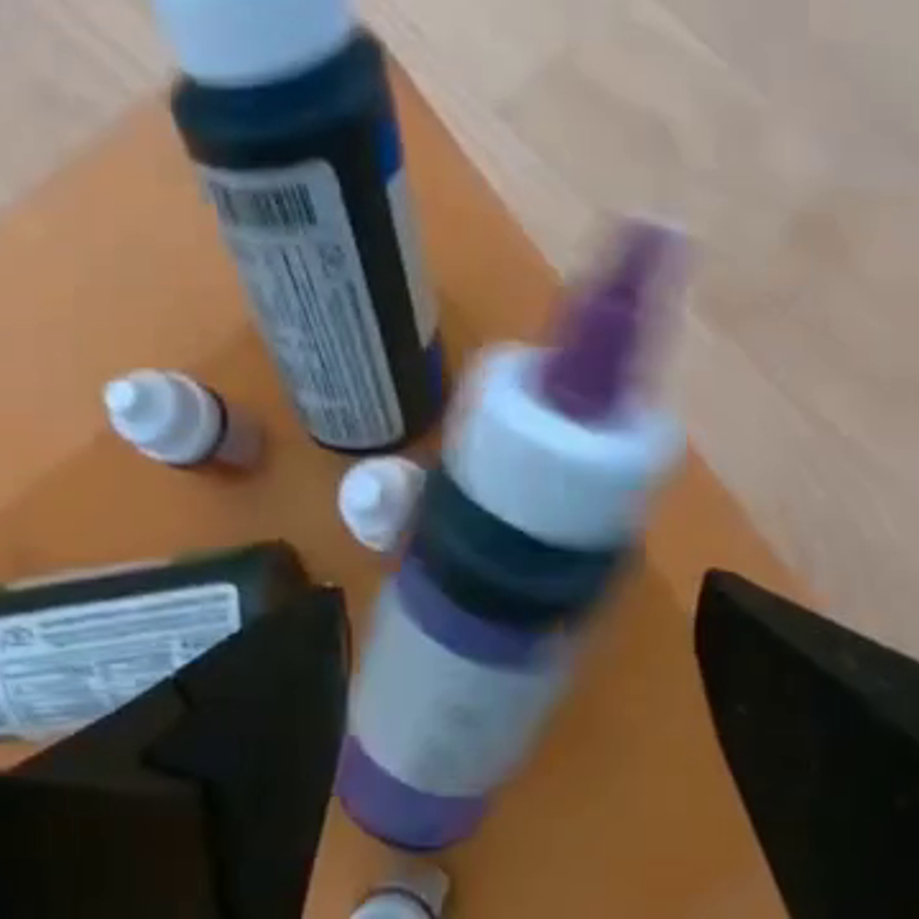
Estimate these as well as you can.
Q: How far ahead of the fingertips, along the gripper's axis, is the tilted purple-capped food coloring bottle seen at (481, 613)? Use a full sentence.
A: The remaining forward travel before the fingers are even with the tilted purple-capped food coloring bottle seen at (481, 613) is 0.6cm.
